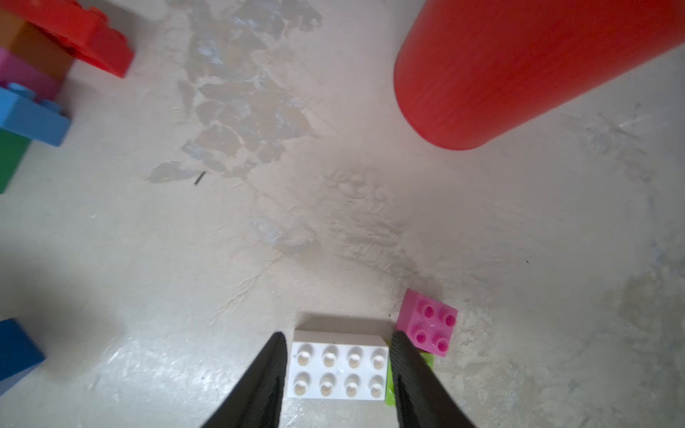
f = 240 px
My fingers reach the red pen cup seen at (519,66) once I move 8.6 centimeters to the right, 9.5 centimeters up and 7.1 centimeters forward.
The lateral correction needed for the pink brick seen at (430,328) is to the right.
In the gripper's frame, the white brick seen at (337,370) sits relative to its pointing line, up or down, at 6.8 centimeters down.
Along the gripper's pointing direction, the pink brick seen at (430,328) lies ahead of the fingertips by 5.3 centimeters.
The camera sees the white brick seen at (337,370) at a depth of 15.7 centimeters.
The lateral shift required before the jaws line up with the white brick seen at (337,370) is 0.2 centimeters to the left.
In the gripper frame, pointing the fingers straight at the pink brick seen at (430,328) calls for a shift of 6.2 centimeters to the right and 5.4 centimeters down.
